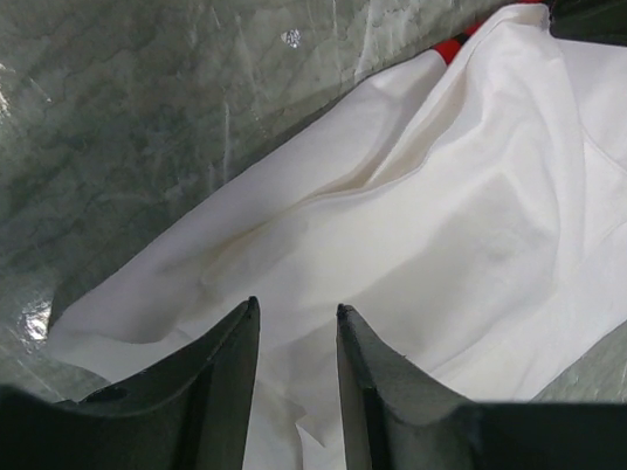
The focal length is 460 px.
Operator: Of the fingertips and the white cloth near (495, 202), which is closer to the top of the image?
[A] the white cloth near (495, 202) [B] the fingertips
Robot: A
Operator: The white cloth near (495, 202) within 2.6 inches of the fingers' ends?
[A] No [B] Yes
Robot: A
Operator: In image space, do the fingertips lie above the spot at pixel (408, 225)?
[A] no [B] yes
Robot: A
